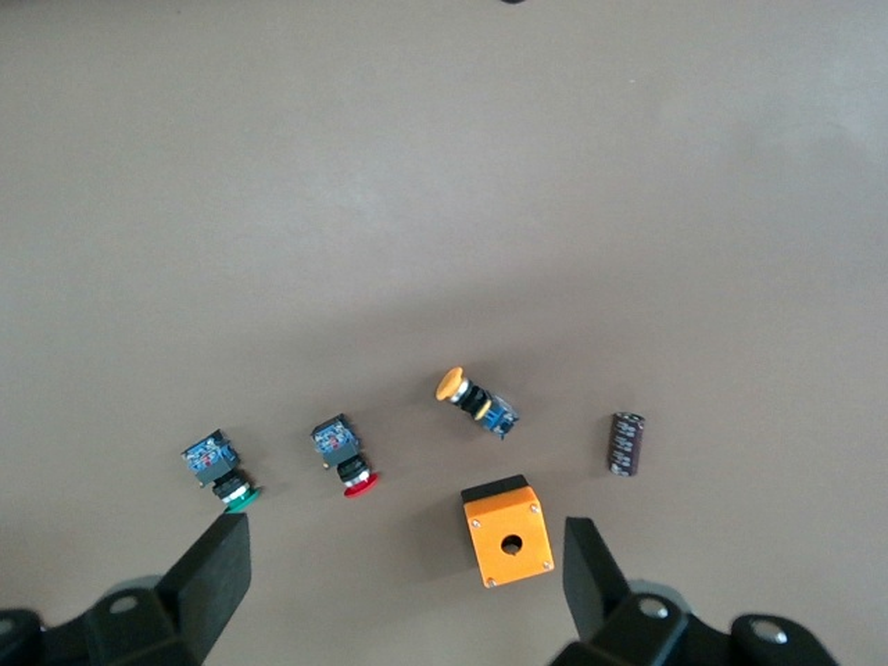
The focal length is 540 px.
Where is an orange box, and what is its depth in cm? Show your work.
Pixel: (504, 509)
Opposite edges: (495, 482), (521, 579)
Apparent size = √((521 − 495)² + (579 − 482)²) = 100 px
Actual size ≈ 9.6 cm
Depth = focal length × actual size ÷ apparent size = 540 × 9.6 ÷ 100 = 51.8 cm
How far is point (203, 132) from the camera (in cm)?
49.6
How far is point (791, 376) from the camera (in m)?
0.59
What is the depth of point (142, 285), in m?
0.51
